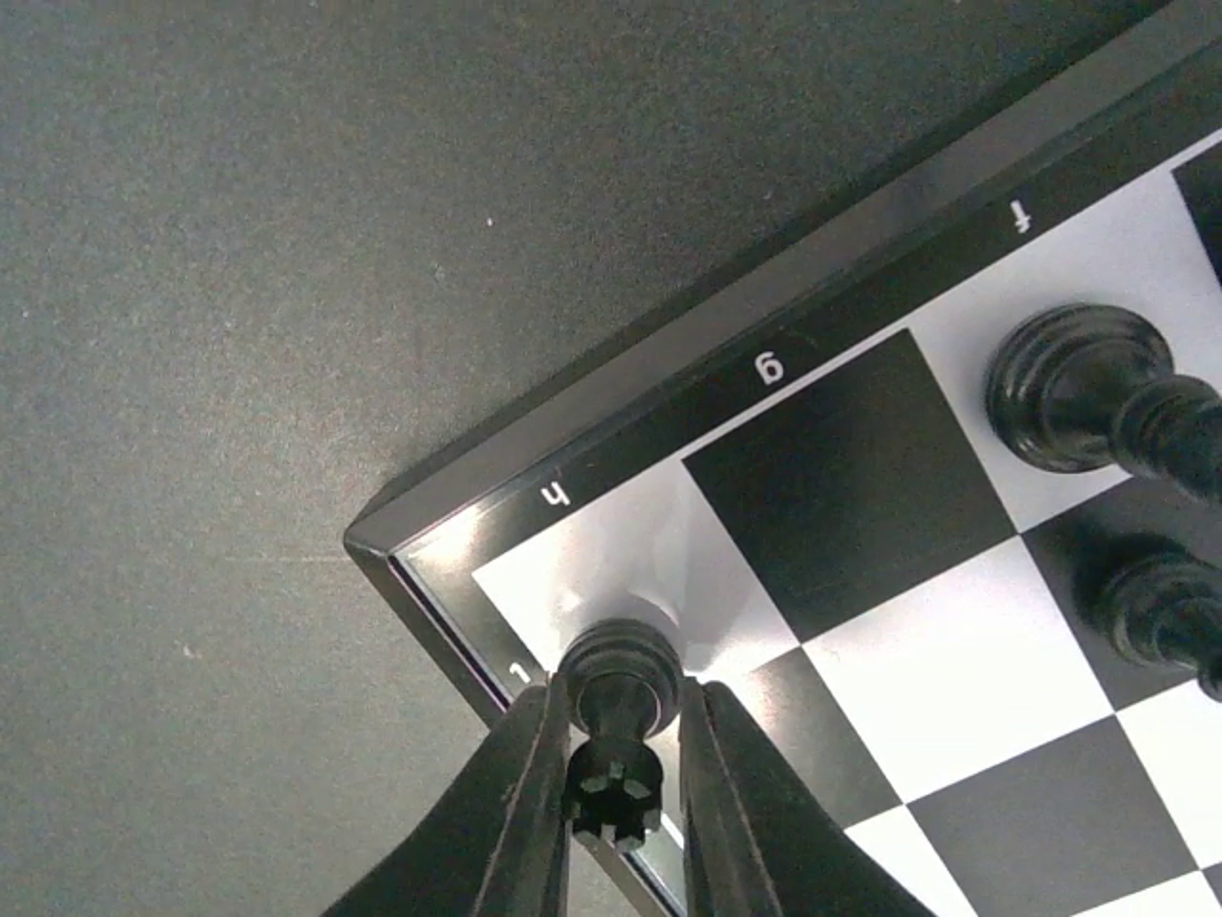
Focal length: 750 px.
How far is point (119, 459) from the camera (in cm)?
11.7
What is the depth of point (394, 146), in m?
0.100
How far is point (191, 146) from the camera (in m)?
0.102
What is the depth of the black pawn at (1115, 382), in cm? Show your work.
Actual span ~ 1.7 cm
Edge pixels: (1099, 466), (1129, 313)
Apparent span = sqrt((1129 - 1099)**2 + (466 - 313)**2) = 156 px
Distance from the camera = focal length * actual span / apparent span = 750 * 1.7 / 156 = 8.2 cm
